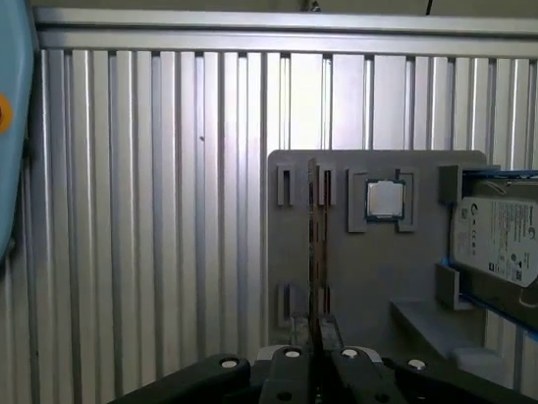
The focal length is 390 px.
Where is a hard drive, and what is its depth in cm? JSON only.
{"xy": [522, 255], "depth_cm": 26.2}
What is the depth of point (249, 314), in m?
0.37
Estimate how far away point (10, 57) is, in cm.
31.1
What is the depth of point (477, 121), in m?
0.37
